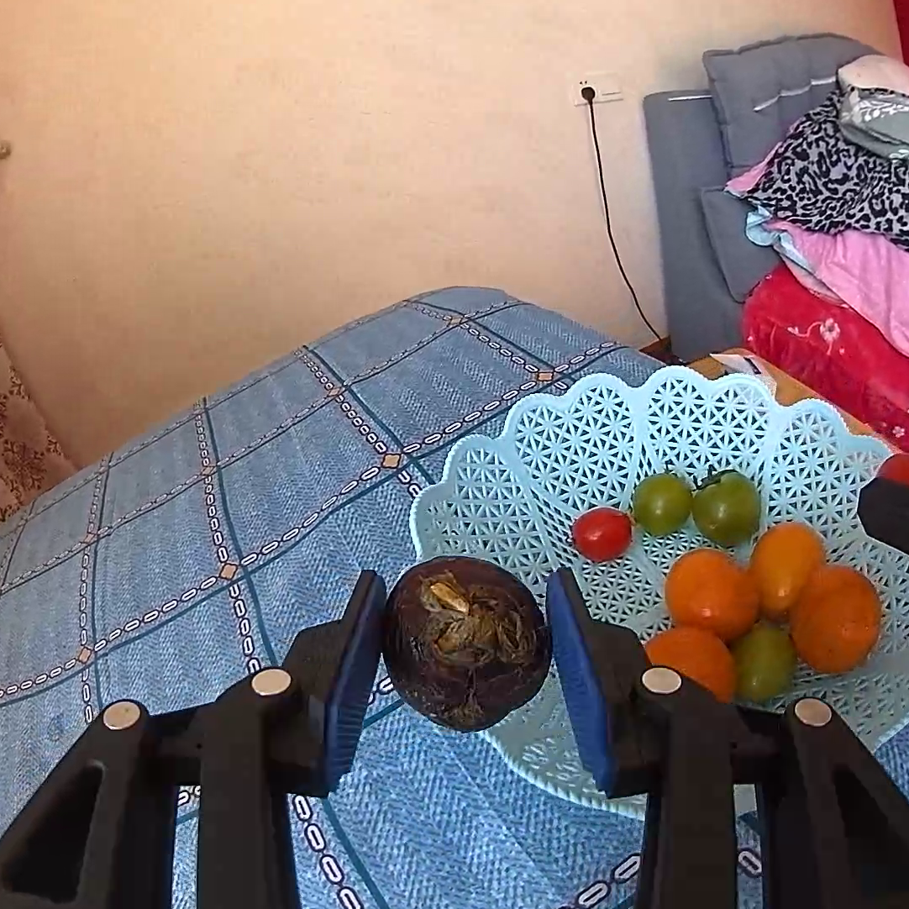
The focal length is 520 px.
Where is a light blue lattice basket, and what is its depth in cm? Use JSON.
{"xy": [556, 442], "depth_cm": 25.8}
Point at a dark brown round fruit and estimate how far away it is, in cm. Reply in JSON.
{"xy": [465, 653], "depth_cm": 10.1}
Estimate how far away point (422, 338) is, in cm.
45.5
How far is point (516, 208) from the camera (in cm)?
118.8
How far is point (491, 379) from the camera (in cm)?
37.7
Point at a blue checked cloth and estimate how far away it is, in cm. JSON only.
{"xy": [135, 537], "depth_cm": 33.6}
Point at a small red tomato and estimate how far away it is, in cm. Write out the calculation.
Pixel: (600, 533)
Endpoints: (571, 535), (632, 535)
Size in pixels = 632 - 571 = 61 px
Physical size: about 2.8 cm
Distance = focal length * physical size / size in pixels = 520 * 2.8 / 61 = 23.9 cm
